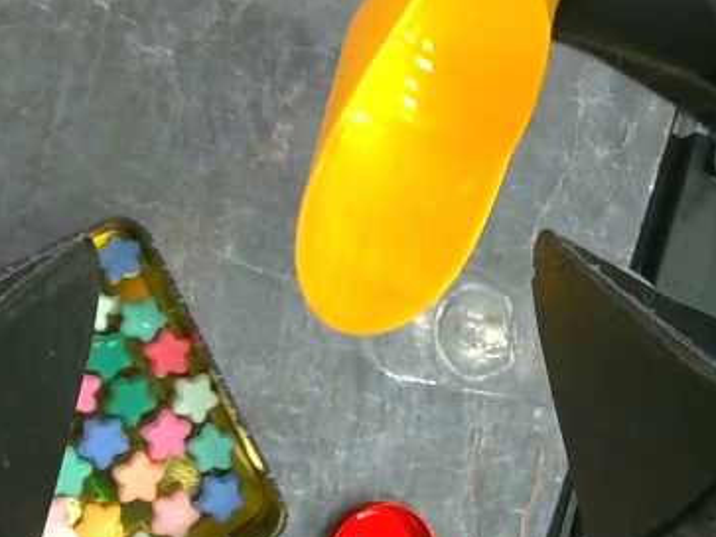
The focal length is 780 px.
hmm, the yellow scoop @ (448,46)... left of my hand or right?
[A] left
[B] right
B
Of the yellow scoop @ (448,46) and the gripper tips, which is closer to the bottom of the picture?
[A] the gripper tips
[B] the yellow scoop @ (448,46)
A
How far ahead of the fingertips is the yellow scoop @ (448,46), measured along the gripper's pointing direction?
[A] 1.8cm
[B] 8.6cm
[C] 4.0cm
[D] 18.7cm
B
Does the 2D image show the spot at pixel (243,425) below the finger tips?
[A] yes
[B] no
A
